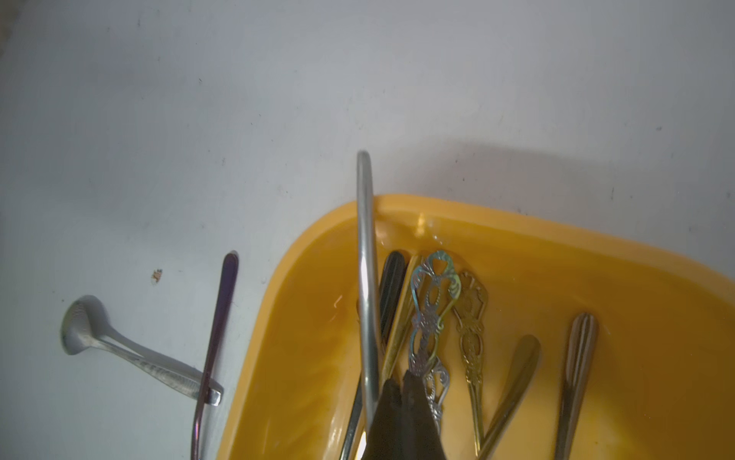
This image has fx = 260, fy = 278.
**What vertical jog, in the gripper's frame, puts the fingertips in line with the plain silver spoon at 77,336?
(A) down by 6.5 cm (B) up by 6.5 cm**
A

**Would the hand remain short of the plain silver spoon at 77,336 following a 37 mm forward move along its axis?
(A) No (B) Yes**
B

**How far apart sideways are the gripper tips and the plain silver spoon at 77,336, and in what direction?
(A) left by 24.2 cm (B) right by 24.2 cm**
A

